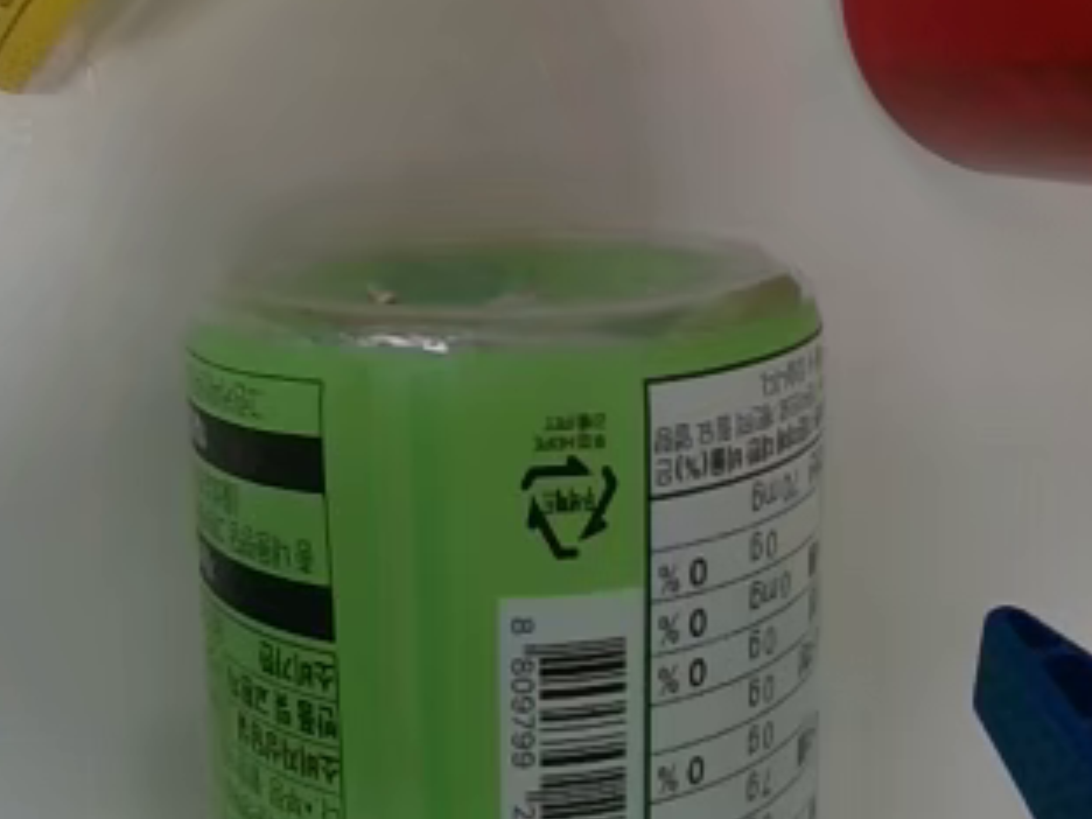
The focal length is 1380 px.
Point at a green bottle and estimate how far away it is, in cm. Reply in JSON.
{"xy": [519, 789], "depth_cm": 11.5}
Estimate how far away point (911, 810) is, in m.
0.200
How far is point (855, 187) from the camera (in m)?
0.183
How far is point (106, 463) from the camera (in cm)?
16.7
